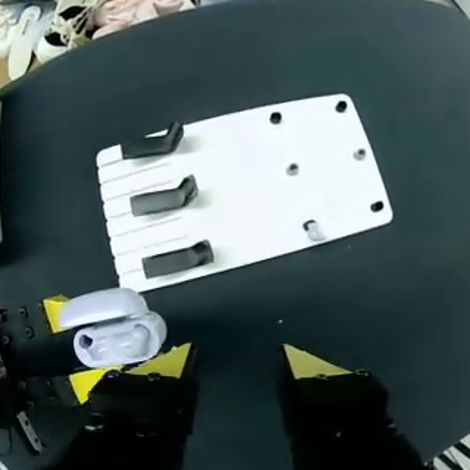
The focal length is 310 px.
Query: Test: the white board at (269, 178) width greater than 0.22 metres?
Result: Nope.
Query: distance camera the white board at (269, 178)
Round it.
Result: 12 inches.
